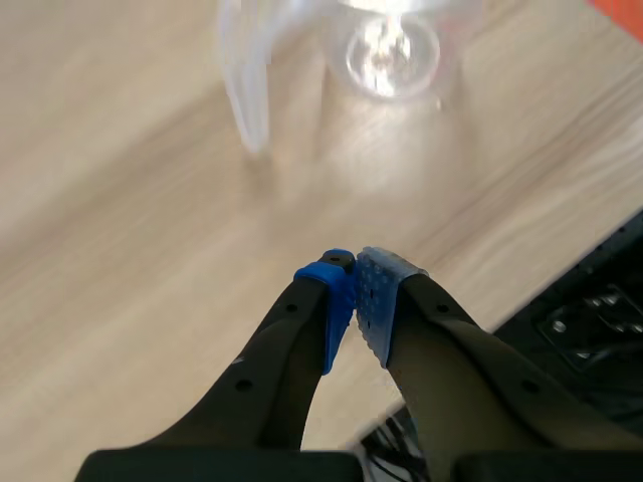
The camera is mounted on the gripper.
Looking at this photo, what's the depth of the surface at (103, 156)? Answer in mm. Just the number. 236
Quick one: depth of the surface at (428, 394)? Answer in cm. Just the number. 8.5
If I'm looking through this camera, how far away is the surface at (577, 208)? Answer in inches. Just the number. 7.7
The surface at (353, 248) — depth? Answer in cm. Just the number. 20.4
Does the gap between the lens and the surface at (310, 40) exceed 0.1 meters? Yes.
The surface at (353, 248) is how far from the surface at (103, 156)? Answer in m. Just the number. 0.161
